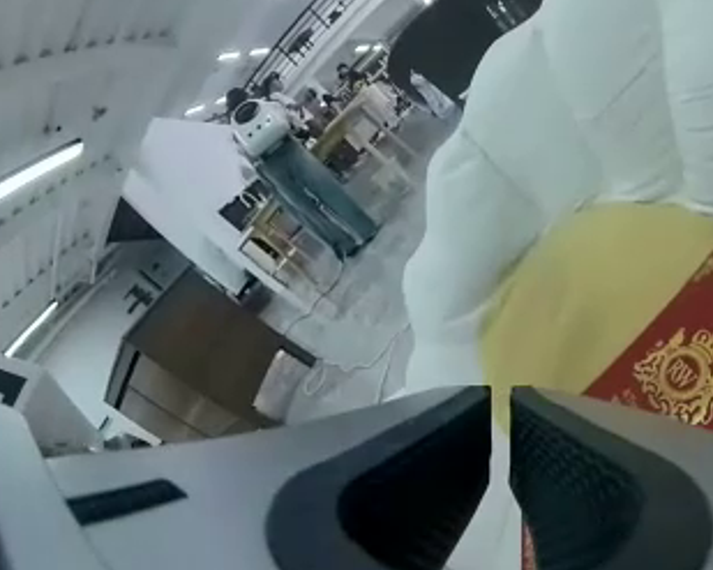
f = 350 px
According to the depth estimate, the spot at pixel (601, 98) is 0.31 metres from the camera.
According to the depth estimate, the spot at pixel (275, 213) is 3.01 metres from the camera.
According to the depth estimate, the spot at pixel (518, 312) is 0.45 metres from the camera.
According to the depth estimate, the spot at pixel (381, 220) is 2.67 metres from the camera.
